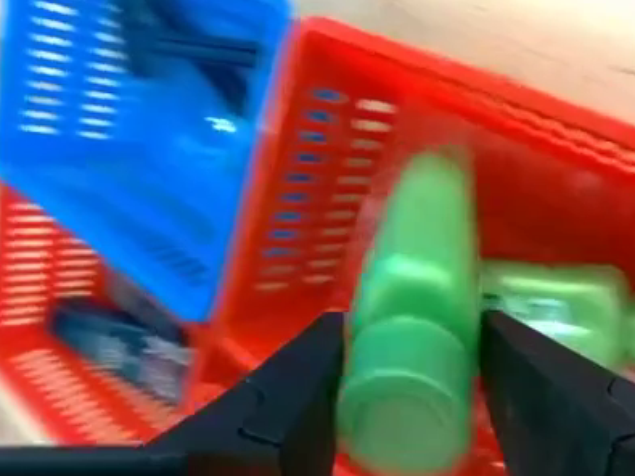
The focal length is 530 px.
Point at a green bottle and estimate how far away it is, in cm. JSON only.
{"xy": [412, 352], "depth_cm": 8.3}
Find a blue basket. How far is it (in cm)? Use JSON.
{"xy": [122, 148], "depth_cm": 26.8}
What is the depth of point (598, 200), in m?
0.162
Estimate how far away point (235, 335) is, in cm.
17.8
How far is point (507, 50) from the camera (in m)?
0.171
